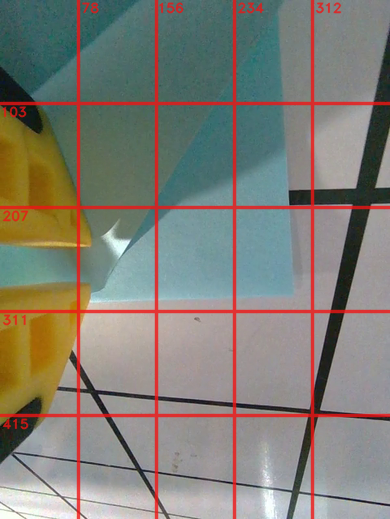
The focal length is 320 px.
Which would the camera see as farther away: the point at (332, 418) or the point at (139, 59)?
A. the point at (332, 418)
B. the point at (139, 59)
A.
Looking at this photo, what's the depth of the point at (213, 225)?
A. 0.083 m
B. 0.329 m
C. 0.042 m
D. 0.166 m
A.
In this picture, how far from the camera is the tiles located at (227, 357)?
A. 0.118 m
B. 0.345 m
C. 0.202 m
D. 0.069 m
A.
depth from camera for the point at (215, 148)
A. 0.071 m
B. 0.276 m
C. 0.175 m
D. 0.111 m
A.
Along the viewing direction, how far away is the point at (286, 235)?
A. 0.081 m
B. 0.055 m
A.
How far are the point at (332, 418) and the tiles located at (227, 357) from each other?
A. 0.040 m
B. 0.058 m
B.
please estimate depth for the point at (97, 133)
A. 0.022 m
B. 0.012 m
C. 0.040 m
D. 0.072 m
D.
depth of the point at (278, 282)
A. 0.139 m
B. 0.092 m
B.
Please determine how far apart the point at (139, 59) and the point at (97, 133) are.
0.018 m.
